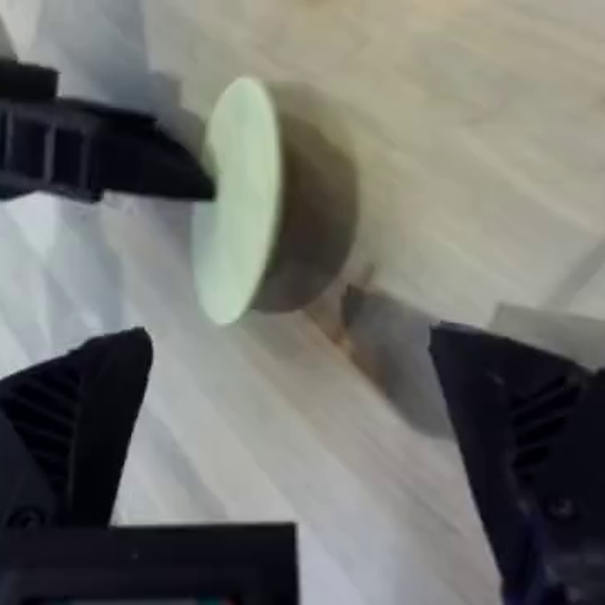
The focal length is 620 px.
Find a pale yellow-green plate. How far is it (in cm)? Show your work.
Location: (236, 220)
Edge pixels: (220, 323), (257, 81)
Size in pixels = √((257 - 220)² + (323 - 81)²) = 245 px
True size ≈ 10.8 cm
Distance from the camera = focal length × true size / size in pixels = 620 × 10.8 / 245 = 27.3 cm
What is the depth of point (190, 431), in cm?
37.1
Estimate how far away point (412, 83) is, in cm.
24.6
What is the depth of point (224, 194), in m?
0.301
